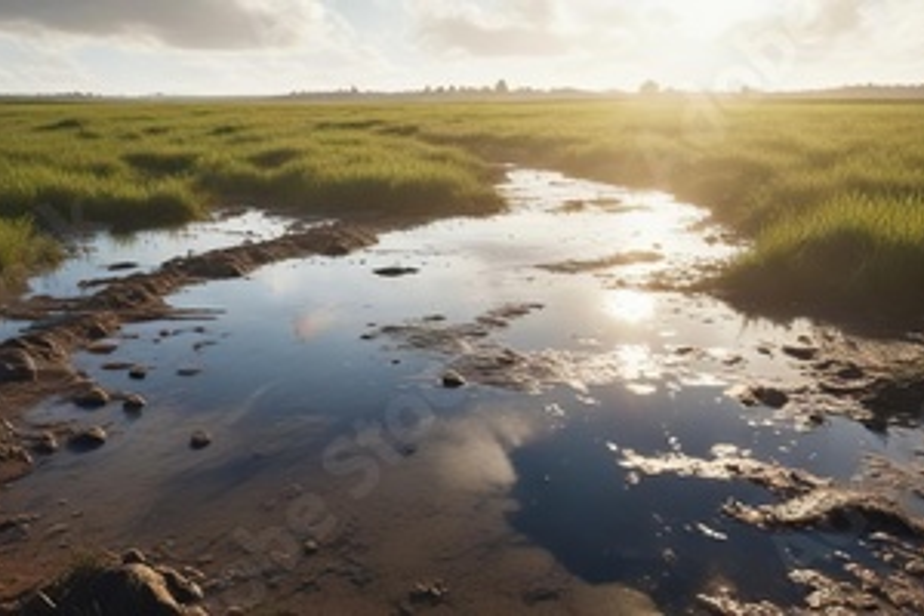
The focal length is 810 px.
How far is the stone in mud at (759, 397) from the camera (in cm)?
535.2
